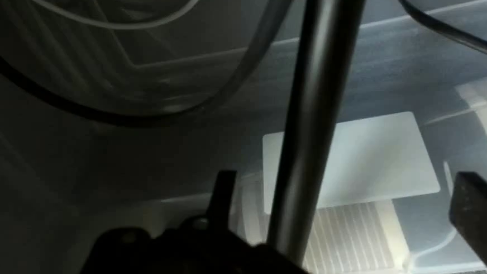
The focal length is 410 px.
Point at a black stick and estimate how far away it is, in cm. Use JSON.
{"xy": [320, 80], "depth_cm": 12.9}
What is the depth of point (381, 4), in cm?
23.1
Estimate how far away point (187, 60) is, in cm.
26.2
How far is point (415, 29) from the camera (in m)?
0.242
